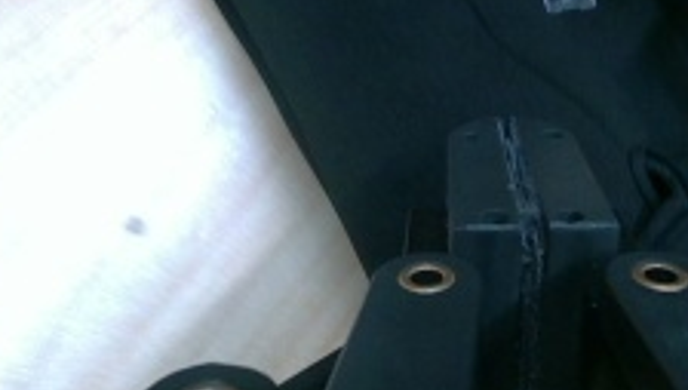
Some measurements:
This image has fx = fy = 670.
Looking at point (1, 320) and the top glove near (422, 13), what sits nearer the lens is point (1, 320).
